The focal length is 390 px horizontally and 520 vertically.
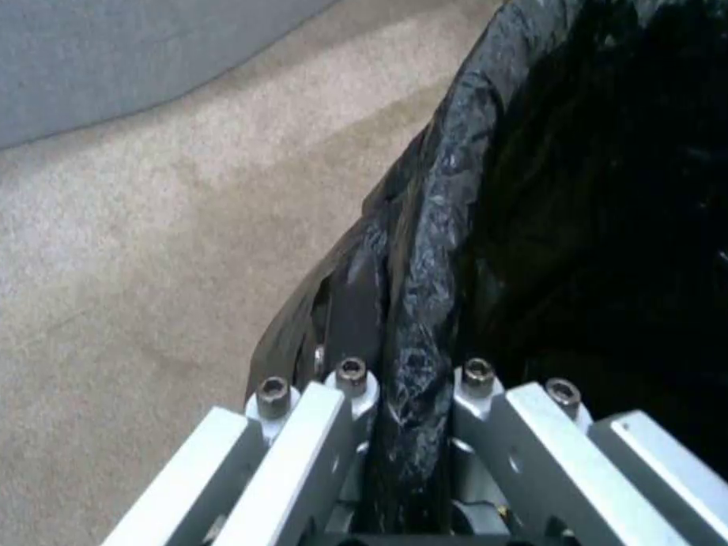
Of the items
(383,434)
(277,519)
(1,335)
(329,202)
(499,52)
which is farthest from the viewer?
(329,202)

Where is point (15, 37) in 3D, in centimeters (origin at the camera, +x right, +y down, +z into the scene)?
(-32.6, -16.5, 35.7)

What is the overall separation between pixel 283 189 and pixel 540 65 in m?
0.410

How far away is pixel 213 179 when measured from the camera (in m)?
0.482

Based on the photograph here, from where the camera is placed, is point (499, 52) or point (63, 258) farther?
point (63, 258)

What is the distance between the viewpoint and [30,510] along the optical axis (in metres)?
0.317

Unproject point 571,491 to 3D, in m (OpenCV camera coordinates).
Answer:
(0.039, 0.030, 0.071)

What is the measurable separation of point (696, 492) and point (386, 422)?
6.1 centimetres

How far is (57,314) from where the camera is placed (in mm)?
378

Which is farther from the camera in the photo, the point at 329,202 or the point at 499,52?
the point at 329,202

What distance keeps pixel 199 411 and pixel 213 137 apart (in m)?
0.269

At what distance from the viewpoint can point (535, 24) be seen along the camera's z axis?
13.3cm

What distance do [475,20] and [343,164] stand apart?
45.0 cm

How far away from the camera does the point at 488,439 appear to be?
93 millimetres

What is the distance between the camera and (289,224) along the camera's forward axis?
48.8 centimetres

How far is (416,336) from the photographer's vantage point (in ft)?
0.328

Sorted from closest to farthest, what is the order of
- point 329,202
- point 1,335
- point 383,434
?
1. point 383,434
2. point 1,335
3. point 329,202

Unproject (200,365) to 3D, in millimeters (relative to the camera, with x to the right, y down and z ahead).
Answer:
(-170, 72, 396)

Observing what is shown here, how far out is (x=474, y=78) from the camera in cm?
12.3

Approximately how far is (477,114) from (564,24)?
0.050 metres

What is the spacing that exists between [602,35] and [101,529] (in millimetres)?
434

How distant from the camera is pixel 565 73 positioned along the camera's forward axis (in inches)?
5.84

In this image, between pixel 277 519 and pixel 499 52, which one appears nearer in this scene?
pixel 277 519
